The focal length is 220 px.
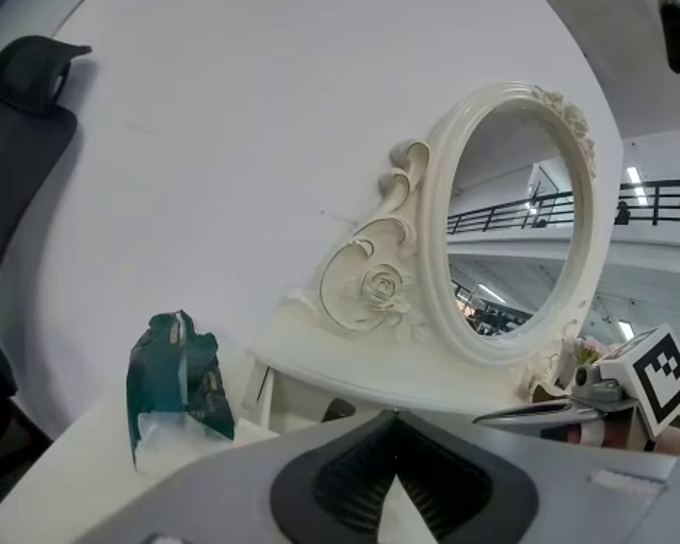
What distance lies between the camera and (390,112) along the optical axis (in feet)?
1.141

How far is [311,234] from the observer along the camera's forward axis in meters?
0.350

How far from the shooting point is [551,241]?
7.434 ft

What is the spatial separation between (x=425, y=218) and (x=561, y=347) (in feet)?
1.769

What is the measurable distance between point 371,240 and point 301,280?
12.4cm

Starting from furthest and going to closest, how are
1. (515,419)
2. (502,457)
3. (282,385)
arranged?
1. (282,385)
2. (515,419)
3. (502,457)

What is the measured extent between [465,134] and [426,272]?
0.249m

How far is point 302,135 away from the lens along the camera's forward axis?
341mm

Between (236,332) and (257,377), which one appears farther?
(236,332)

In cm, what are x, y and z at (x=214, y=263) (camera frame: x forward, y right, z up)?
(33.9, -19.7, 1.7)

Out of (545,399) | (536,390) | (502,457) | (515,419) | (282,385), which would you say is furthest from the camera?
(536,390)

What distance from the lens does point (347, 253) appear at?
0.316 m

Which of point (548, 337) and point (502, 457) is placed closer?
point (502, 457)

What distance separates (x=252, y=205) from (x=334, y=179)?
13.3cm

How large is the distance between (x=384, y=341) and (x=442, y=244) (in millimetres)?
182

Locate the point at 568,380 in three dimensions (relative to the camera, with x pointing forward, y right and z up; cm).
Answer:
(36.9, 65.7, -30.4)

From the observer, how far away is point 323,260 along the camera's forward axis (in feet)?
1.154

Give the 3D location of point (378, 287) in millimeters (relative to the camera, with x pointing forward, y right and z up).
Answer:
(307, 54, -22)

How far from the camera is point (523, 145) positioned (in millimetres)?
373

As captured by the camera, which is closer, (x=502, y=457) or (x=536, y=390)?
(x=502, y=457)

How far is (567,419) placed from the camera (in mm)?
79

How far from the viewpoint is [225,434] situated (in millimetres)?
146

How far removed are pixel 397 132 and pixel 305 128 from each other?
0.152 metres
